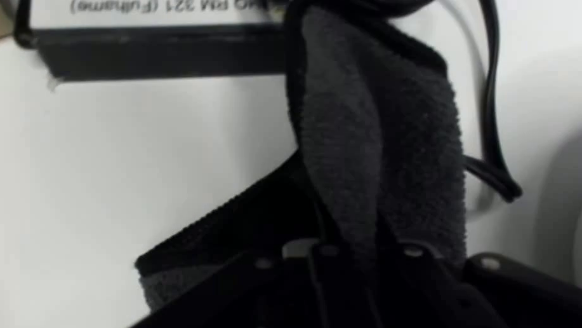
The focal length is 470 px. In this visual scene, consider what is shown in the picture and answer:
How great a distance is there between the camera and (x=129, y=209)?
0.580 ft

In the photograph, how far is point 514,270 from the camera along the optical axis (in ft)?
0.399

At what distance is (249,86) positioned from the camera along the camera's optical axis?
8.04 inches

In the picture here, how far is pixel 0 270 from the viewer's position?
161mm

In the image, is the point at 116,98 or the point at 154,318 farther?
the point at 116,98

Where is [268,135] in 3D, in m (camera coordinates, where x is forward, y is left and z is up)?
(0.197, 0.010, 0.012)

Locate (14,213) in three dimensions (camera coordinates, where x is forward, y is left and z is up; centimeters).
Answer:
(16.9, 10.5, -1.9)

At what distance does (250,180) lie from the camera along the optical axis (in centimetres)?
18.8

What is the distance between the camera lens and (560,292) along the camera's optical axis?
11.2 cm

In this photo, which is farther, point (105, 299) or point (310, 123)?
point (105, 299)

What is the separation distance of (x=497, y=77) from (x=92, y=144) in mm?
183

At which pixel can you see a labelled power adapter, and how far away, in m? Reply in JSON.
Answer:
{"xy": [164, 53], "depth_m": 0.184}

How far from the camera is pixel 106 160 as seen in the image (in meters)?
0.182

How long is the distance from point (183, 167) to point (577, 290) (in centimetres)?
13.5

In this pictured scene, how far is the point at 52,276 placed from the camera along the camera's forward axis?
0.537 feet

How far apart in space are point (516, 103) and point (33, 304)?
219 mm

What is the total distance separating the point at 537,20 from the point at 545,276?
0.166 metres

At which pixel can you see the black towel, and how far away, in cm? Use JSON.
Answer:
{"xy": [393, 139], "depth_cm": 14.4}

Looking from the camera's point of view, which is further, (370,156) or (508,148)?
(508,148)
